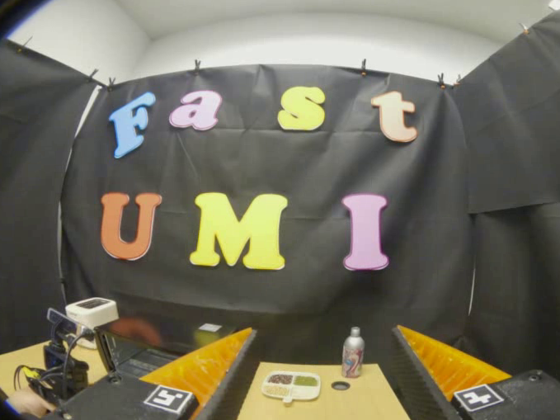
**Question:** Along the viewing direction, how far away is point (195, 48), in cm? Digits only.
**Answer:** 133.1

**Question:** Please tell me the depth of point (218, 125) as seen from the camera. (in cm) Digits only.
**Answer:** 102.0

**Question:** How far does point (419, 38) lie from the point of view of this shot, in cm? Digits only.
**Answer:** 122.5

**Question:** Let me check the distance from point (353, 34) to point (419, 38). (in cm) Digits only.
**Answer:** 45.9

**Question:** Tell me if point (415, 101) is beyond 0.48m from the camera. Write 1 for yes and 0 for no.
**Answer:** 1

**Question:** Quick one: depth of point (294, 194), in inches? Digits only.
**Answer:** 37.2

